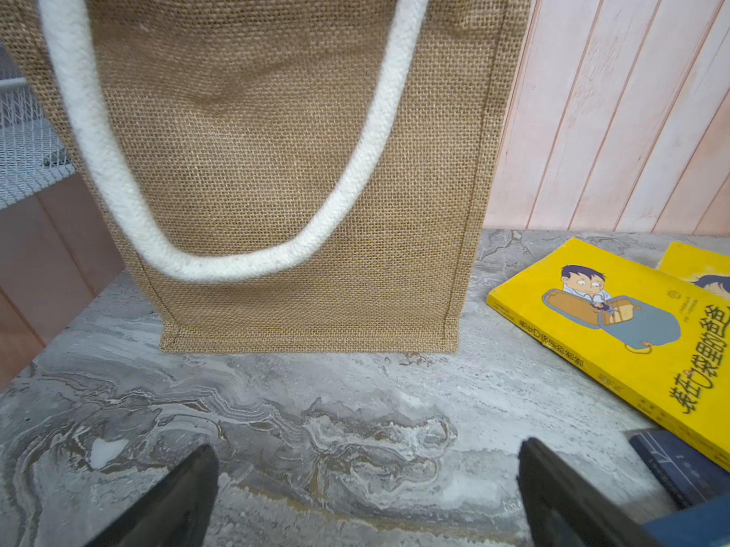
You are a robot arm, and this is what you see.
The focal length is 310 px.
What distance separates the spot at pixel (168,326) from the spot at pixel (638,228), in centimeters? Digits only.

64.1

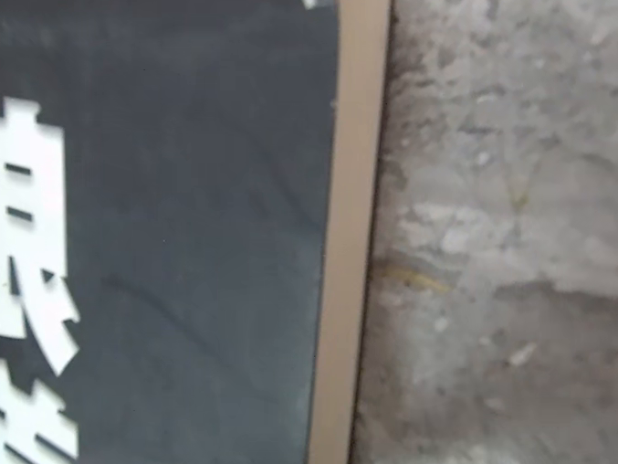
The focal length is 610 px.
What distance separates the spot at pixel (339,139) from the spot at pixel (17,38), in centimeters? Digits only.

6.5

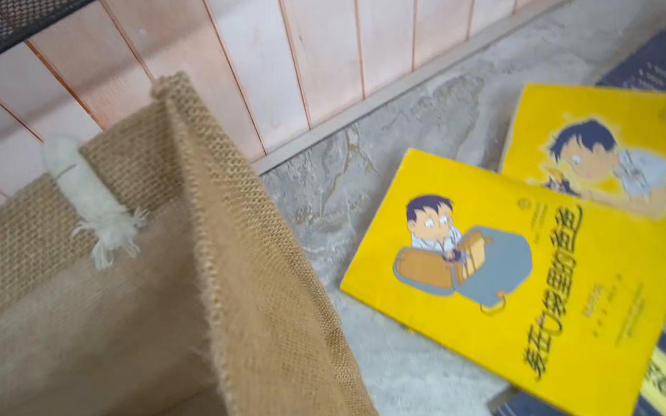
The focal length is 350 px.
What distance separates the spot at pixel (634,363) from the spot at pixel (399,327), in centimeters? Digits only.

15.3

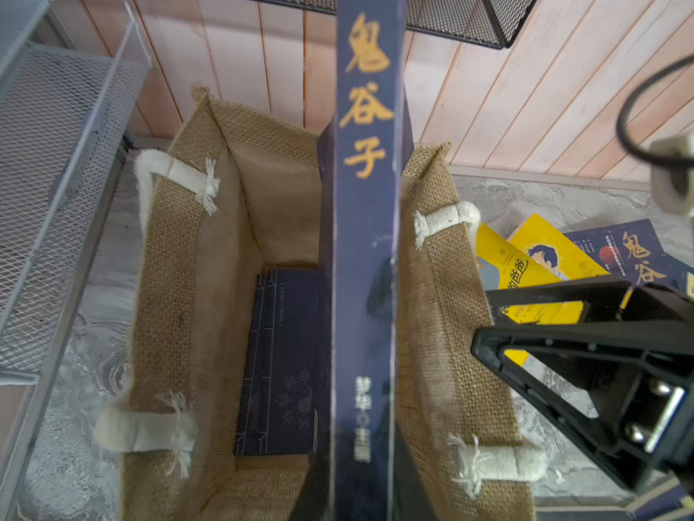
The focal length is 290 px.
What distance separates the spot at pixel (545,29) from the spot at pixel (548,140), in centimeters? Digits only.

18.9

